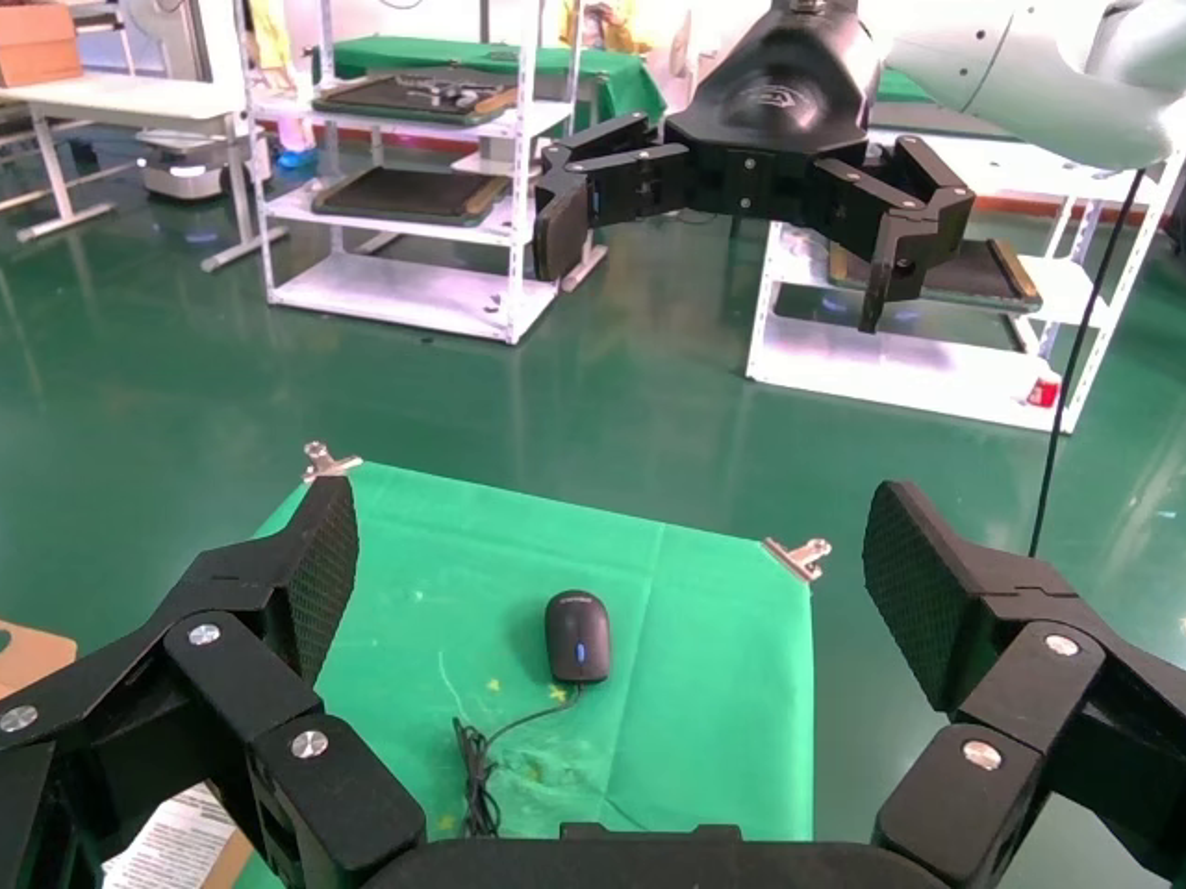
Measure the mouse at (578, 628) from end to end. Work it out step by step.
True size ≈ 8.6 cm
Edges: (578, 591), (578, 684)
Size in the image = 684 - 591 = 93 px
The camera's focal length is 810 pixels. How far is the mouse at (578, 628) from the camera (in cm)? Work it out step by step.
Distance from the camera = focal length × true size / size in the image = 810 × 8.6 / 93 = 74.9 cm
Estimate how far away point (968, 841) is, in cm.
7.5
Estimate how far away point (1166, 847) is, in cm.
9.8
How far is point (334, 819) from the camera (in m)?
0.077
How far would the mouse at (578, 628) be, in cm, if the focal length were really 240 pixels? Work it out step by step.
Distance from the camera = focal length × true size / size in the image = 240 × 8.6 / 93 = 22.2 cm
